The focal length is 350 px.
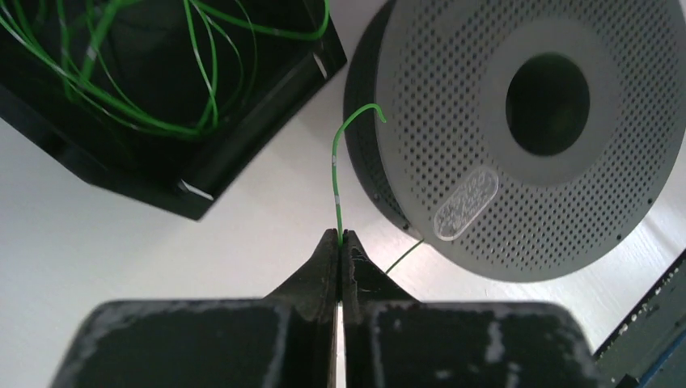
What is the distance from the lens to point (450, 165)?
175 mm

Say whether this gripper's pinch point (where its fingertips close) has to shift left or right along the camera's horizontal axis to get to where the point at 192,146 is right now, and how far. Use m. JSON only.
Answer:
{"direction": "left", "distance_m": 0.077}

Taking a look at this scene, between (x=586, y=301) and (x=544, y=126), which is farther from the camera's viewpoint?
(x=586, y=301)

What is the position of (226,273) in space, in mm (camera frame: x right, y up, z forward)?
(-76, -50, 222)

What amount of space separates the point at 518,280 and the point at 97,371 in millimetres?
208

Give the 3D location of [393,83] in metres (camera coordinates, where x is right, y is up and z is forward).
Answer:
(0.023, 0.052, 0.161)

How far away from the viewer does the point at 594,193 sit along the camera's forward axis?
0.656 ft

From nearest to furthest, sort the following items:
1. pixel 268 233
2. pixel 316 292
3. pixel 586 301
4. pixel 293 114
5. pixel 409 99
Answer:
1. pixel 316 292
2. pixel 409 99
3. pixel 293 114
4. pixel 268 233
5. pixel 586 301

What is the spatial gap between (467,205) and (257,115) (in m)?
0.12

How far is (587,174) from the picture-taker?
0.20 m

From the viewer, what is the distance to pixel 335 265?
10.2cm

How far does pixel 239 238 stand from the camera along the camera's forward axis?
0.22 m

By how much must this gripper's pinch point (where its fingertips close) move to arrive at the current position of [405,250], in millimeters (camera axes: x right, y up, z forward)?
(45, -22, 101)

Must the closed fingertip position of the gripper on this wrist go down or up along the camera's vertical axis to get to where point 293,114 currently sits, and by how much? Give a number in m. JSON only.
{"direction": "up", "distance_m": 0.061}

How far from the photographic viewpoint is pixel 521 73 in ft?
0.66

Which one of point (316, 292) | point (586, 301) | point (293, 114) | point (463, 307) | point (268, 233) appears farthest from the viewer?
point (586, 301)

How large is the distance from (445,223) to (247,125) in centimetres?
11.1

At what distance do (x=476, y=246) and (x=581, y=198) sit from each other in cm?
7.1

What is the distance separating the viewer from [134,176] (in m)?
0.14

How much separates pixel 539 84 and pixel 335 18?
130mm

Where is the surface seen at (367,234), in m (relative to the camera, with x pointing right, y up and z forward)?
(0.016, -0.027, 0.241)

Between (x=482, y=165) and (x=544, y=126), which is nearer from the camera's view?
(x=482, y=165)

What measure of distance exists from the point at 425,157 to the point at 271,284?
132 mm

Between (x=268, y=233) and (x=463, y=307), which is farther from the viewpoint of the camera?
(x=268, y=233)

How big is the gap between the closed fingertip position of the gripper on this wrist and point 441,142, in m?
0.07

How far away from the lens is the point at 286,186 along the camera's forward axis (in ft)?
0.73

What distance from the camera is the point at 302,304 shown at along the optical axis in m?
0.07
